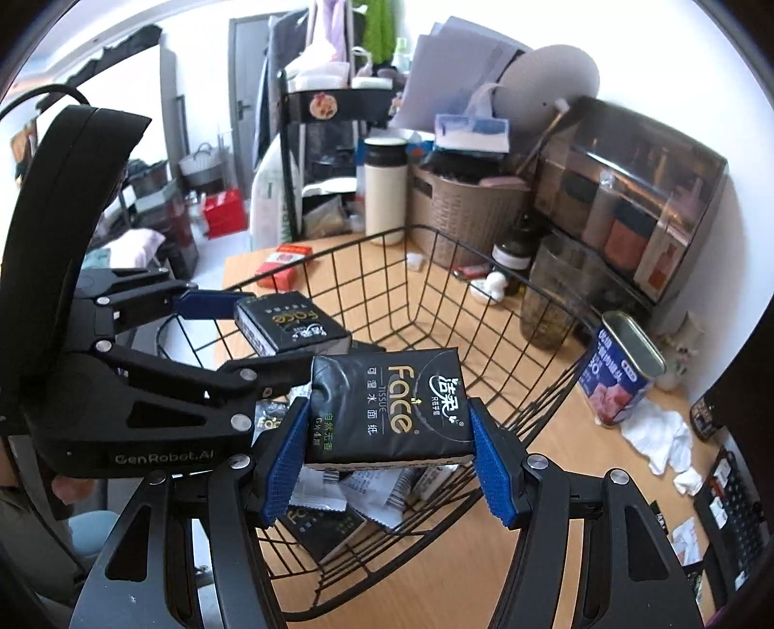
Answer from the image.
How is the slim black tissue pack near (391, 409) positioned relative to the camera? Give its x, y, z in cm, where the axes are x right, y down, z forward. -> 0.2, 3.1, 10.8
